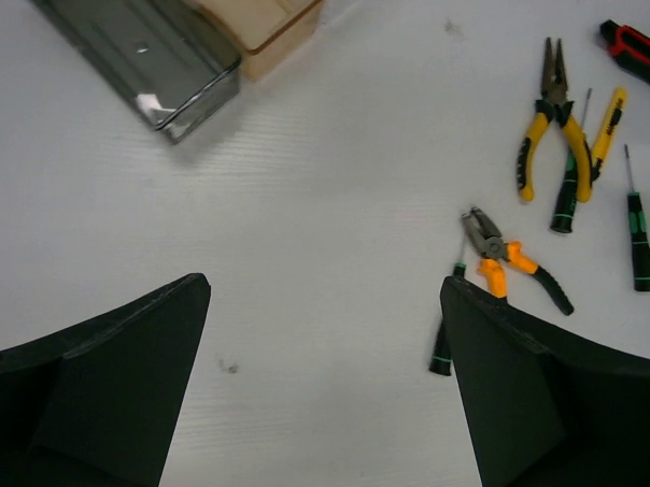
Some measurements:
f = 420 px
Measured directly from the gripper's fingertips, is the amber bin @ <253, 8> more than 100 mm away?
=> yes
So if the arm pushes the gripper 450 mm forward, do the fingertips end up past the smoky grey bin @ <163, 46> or not?
=> yes
Looking at this shot, is the smoky grey bin @ <163, 46> on the left side of the fingertips?
=> yes
